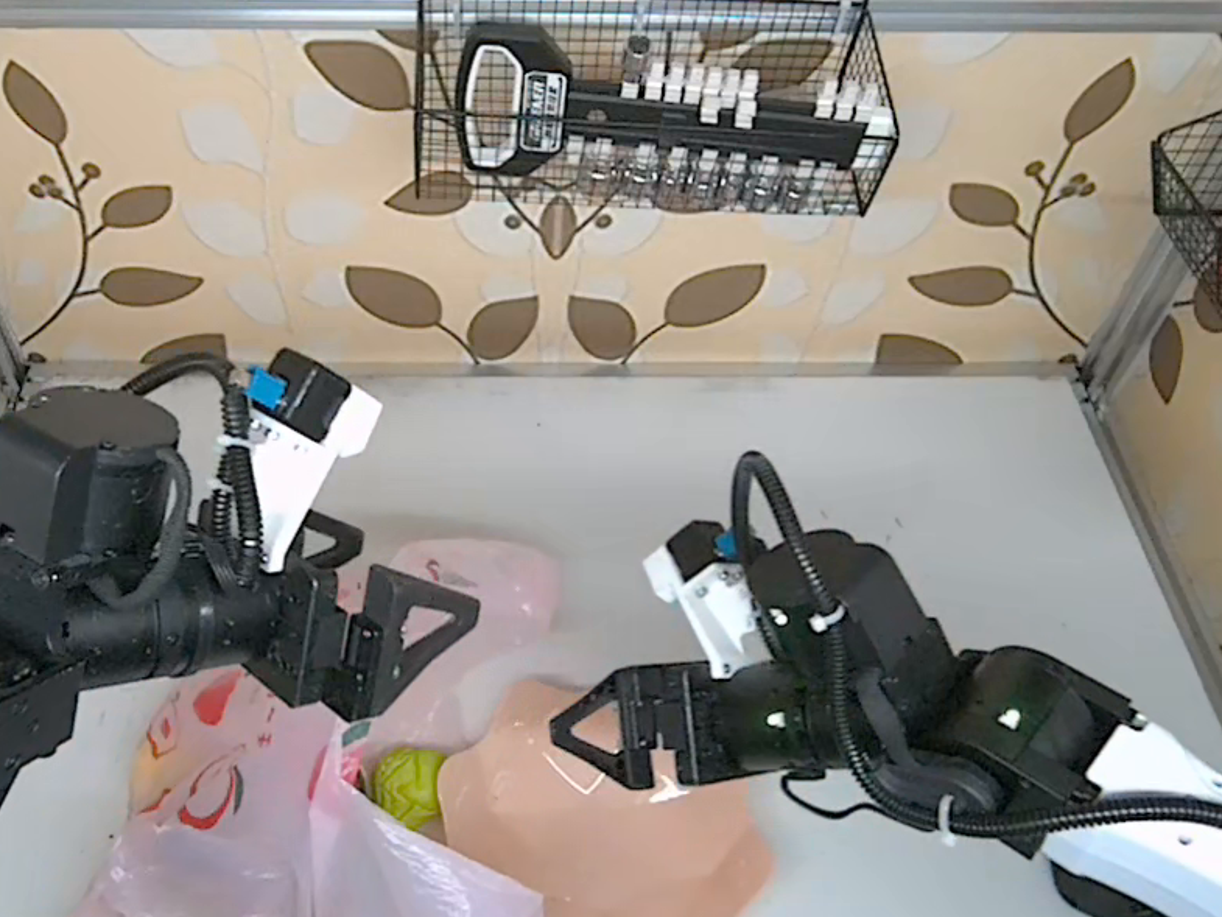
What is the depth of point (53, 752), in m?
0.42
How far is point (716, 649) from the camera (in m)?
0.64
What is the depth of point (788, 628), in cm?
55.2
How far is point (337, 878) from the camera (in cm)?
72.1
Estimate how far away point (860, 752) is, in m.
0.55
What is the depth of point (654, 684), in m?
0.64
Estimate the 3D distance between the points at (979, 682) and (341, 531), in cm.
32.5
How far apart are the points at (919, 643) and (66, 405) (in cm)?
39.9
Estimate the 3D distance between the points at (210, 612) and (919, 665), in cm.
33.1
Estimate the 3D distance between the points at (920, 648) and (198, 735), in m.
0.52
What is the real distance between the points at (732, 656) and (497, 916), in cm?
20.6
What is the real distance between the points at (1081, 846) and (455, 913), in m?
0.34
